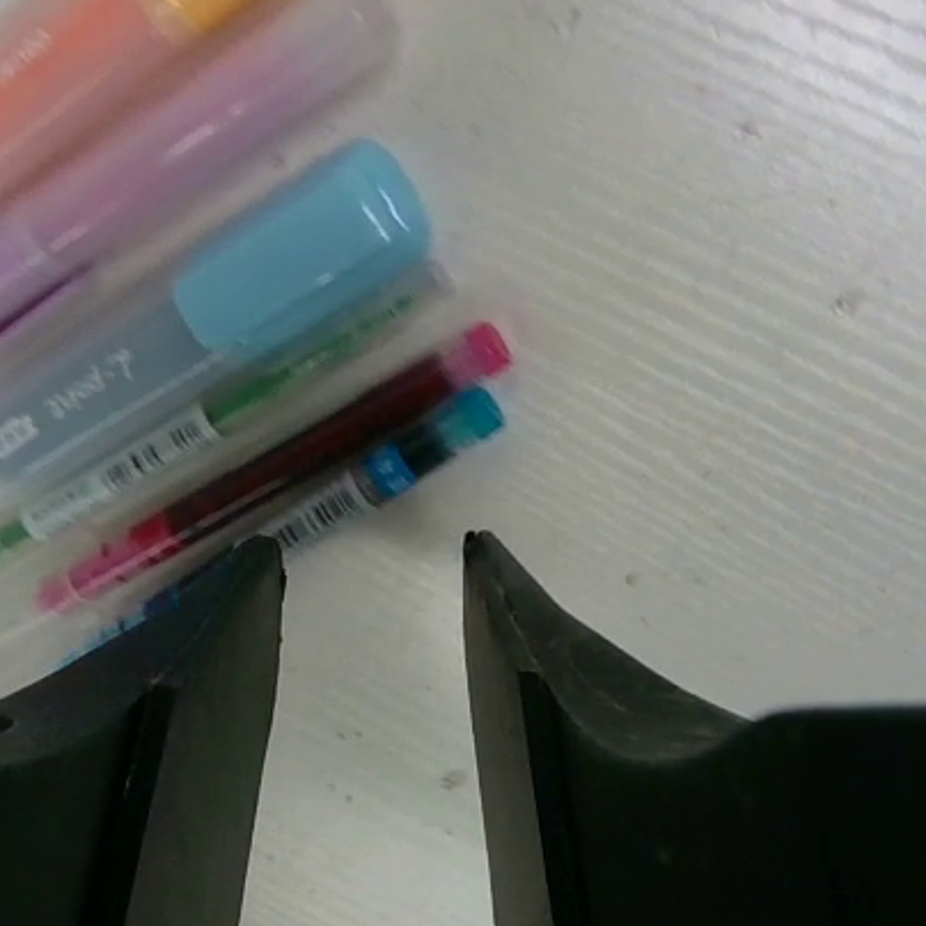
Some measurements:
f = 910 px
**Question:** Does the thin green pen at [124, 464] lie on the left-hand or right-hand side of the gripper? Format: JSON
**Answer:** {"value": "left"}

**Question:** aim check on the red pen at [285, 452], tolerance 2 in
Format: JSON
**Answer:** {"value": true}

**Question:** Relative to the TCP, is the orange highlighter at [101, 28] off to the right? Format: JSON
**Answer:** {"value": false}

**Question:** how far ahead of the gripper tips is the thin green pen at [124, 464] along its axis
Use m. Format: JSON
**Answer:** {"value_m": 0.029}

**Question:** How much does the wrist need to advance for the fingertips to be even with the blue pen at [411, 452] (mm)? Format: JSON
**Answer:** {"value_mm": 25}

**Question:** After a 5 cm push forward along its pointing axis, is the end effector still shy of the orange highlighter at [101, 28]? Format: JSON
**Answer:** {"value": true}

